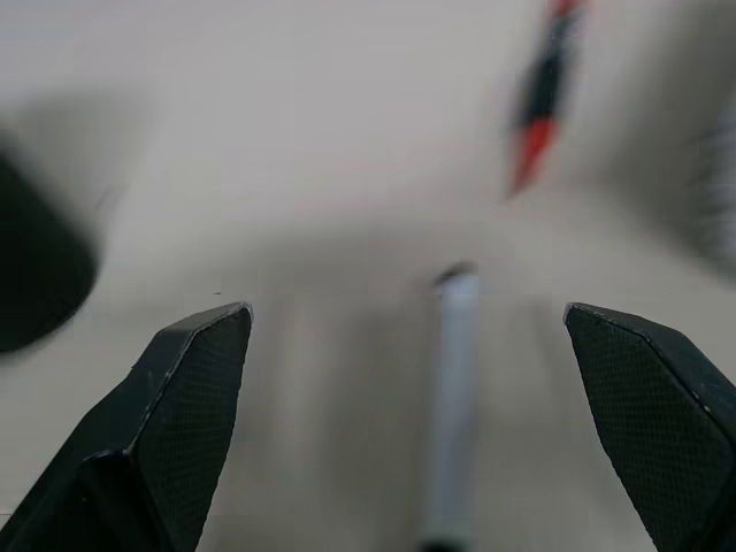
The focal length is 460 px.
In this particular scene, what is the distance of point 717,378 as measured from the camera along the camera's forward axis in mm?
65

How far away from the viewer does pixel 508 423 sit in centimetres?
10.4

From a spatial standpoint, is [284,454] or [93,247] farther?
[93,247]

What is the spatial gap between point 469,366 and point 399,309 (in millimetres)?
25

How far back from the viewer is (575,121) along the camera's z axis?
161 millimetres

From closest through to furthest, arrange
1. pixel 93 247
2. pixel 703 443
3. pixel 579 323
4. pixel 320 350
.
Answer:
pixel 703 443 → pixel 579 323 → pixel 320 350 → pixel 93 247

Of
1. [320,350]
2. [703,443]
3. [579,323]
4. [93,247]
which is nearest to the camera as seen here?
[703,443]

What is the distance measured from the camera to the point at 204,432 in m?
0.073

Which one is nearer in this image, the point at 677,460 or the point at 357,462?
the point at 677,460

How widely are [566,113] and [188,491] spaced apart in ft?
0.545

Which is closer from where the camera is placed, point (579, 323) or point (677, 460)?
point (677, 460)

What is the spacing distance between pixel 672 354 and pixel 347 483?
0.235ft

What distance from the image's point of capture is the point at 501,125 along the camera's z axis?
0.542 feet

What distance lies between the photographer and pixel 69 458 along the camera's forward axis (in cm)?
5.6

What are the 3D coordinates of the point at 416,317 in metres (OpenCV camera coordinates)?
(0.013, 0.011, 0.125)

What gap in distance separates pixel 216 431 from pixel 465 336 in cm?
6.7

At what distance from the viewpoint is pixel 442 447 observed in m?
0.105

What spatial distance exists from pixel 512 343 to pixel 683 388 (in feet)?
0.171

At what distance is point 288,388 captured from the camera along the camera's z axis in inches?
4.66

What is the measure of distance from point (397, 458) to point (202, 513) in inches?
1.88

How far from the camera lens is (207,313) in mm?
92

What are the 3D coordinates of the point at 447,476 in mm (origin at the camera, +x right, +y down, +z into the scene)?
(18, 45, 101)

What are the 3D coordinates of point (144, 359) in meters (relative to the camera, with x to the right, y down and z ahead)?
(-0.034, 0.012, 0.069)
